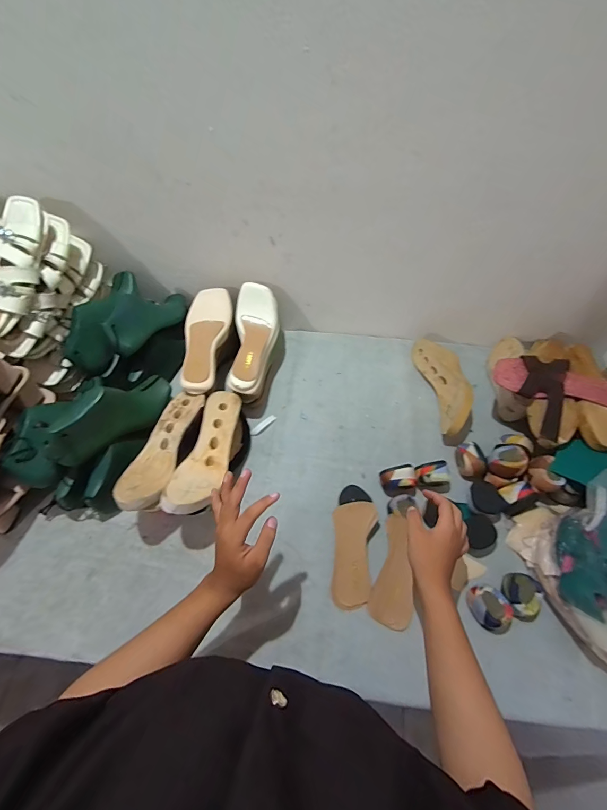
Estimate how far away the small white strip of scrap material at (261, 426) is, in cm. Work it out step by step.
Edge pixels: (251, 436), (274, 415)
Real size ~ 6.4 cm
Size in pixels = sqrt((274 - 251)**2 + (436 - 415)**2) = 31 px
Focal length ~ 360 px
Depth = focal length * real size / size in pixels = 360 * 6.4 / 31 = 74.3 cm
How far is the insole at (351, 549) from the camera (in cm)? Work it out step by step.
Edge pixels: (355, 501), (353, 610)
Real size ~ 18.0 cm
Size in pixels = sqrt((355 - 353)**2 + (610 - 501)**2) = 109 px
Depth = focal length * real size / size in pixels = 360 * 18.0 / 109 = 59.4 cm
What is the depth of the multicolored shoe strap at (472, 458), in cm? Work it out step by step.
Edge pixels: (470, 441), (470, 481)
Real size ~ 7.4 cm
Size in pixels = 481 - 441 = 40 px
Depth = focal length * real size / size in pixels = 360 * 7.4 / 40 = 66.6 cm
